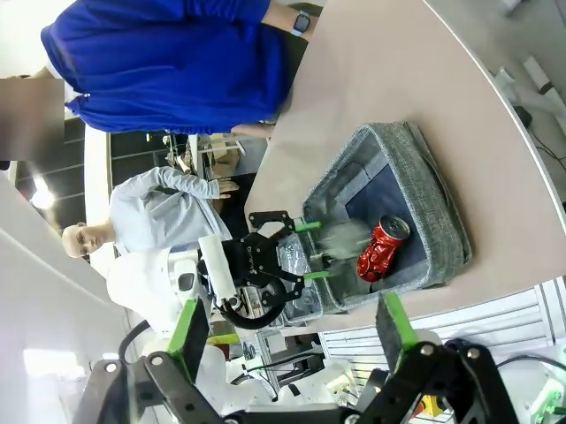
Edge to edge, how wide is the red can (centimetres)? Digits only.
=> 4.5
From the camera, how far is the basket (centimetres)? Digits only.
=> 36.5
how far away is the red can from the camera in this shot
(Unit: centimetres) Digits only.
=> 47.9
